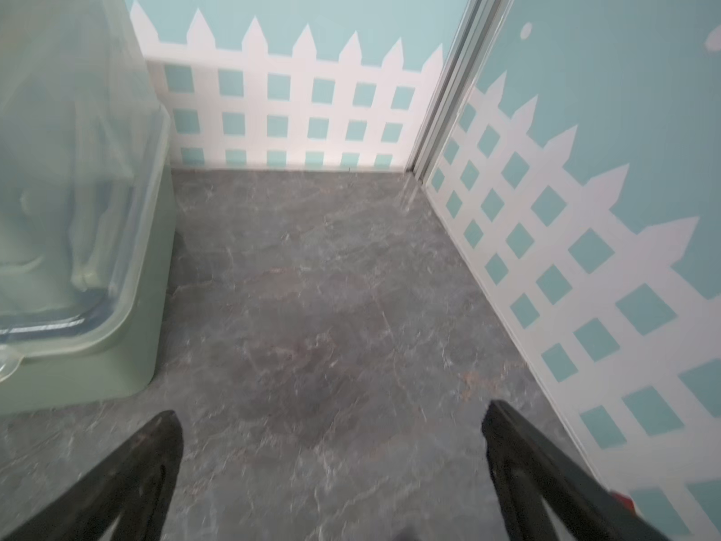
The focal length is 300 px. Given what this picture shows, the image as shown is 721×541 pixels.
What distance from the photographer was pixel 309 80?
0.405 m

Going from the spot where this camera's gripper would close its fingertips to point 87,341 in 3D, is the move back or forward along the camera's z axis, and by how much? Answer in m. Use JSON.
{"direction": "forward", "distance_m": 0.034}

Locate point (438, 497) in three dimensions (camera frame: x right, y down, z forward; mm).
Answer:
(56, 157, 237)

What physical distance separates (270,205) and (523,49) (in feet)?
1.109

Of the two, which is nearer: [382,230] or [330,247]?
[330,247]

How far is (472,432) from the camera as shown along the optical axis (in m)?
0.276

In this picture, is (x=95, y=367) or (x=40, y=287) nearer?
(x=40, y=287)

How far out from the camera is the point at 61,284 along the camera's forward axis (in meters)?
0.122

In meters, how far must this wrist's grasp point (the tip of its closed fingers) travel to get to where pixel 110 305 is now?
0.127

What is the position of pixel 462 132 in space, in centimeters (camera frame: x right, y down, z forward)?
(14.5, -18.6, 45.2)

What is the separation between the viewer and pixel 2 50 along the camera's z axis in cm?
9.3

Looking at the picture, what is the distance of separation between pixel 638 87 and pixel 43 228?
40.4 cm

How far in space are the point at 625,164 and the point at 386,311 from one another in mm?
236

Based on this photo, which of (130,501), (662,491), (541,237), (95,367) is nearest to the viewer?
(130,501)

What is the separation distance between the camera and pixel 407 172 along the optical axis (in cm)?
51.0

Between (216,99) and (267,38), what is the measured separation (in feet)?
0.325

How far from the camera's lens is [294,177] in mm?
432

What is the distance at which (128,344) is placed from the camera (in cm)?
17.3

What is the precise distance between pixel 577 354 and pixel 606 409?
0.153ft

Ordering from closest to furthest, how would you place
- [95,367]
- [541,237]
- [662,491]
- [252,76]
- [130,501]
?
1. [130,501]
2. [95,367]
3. [662,491]
4. [541,237]
5. [252,76]

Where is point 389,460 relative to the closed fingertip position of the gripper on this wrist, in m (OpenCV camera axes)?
(0.031, 0.089, 0.147)

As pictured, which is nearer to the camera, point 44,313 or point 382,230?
point 44,313

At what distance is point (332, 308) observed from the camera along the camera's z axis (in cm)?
31.3

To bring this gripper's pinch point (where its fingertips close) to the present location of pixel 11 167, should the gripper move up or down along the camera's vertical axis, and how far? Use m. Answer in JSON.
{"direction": "up", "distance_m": 0.083}

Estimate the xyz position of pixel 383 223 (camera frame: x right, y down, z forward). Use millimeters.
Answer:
(29, -60, 416)

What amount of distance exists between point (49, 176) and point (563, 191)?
39.9 cm

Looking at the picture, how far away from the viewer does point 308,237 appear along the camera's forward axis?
36.6 cm
